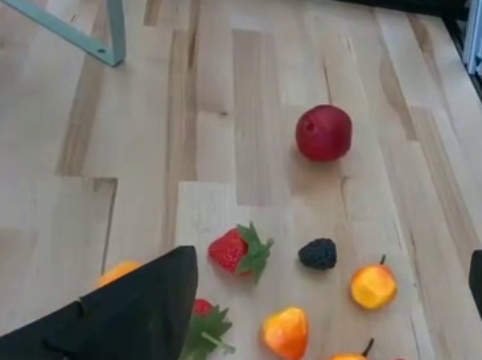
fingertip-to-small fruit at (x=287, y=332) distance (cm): 16.0
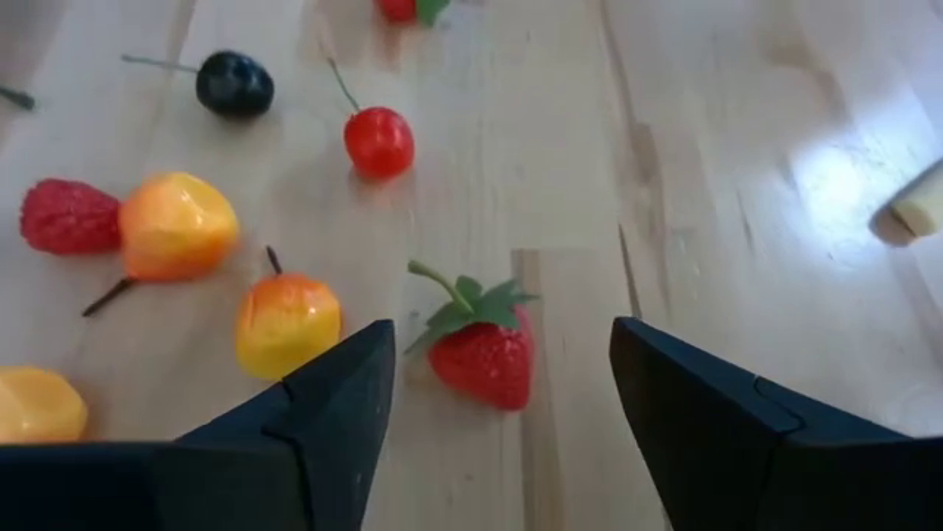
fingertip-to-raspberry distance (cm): 13.5
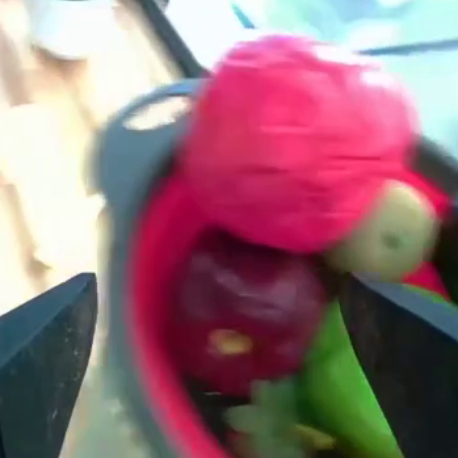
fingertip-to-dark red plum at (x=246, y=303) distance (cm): 4.5
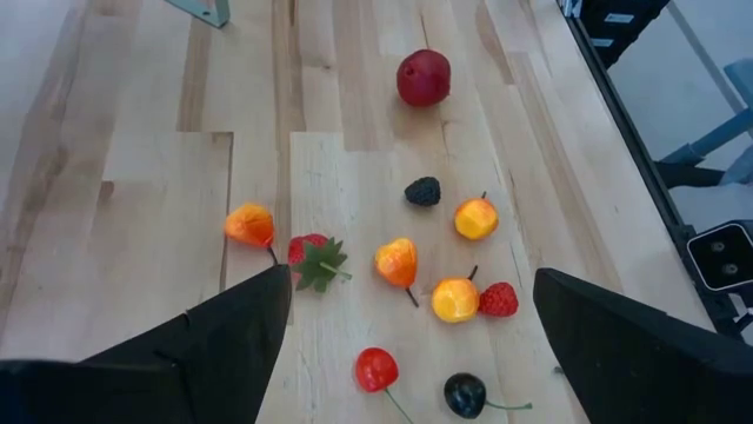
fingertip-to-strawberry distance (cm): 13.6
